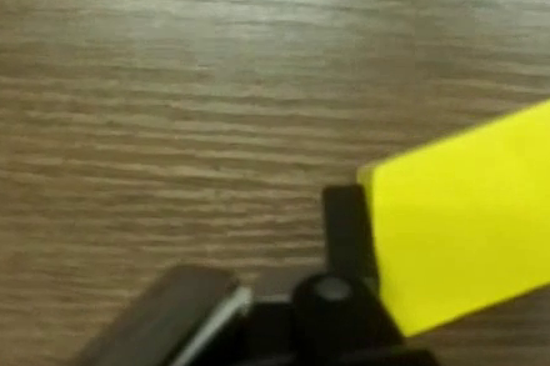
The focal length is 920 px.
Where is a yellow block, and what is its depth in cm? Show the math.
Pixel: (490, 201)
Edge pixels: (467, 130), (527, 291)
Size in pixels = sqrt((527 - 467)**2 + (291 - 130)**2) = 172 px
Real size ~ 2.6 cm
Distance from the camera = focal length * real size / size in pixels = 920 * 2.6 / 172 = 13.9 cm
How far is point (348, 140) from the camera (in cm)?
20.0
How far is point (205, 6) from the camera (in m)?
0.204
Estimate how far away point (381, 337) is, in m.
0.114
